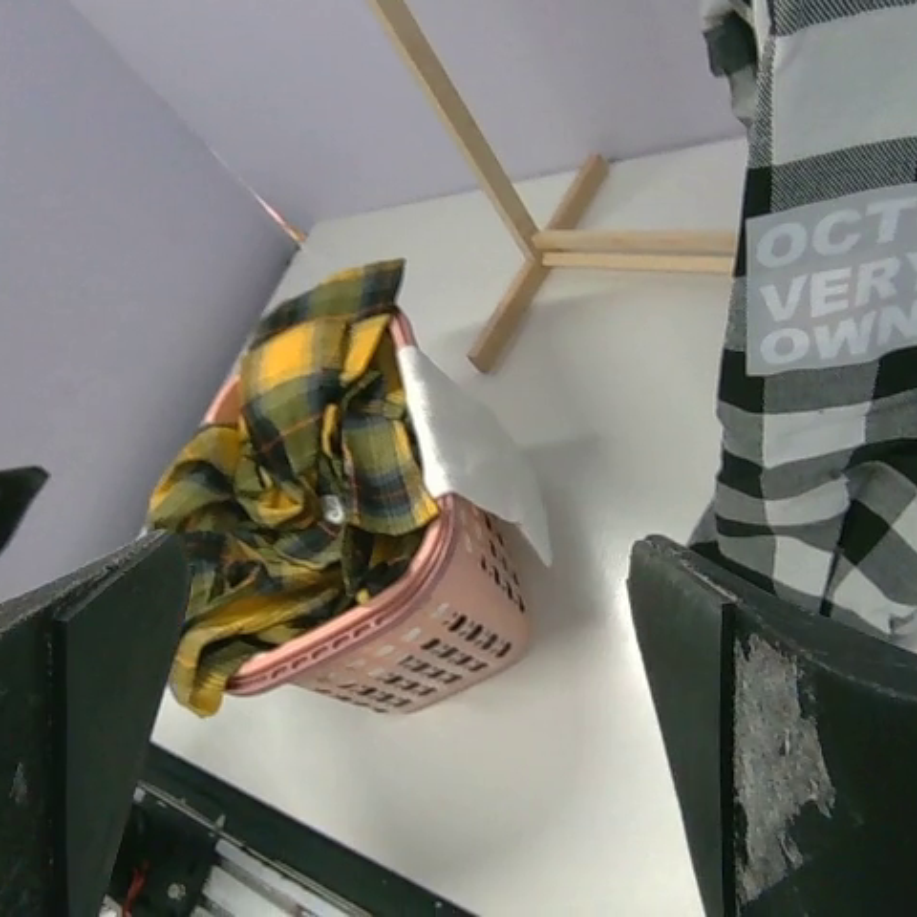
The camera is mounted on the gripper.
Operator: If a hand at the photo's centre retreats from the yellow-and-black plaid shirt @ <298, 438>, does it go right or left?
Robot: Right.
Operator: If you ran np.fliplr on the photo, which side would the yellow-and-black plaid shirt @ <298, 438> appear on, right or left?
Robot: Right.
Operator: To slide the black-and-white checked shirt @ <879, 287> toward the centre of the photo, which side of it should I push, right or left?
Robot: Right.
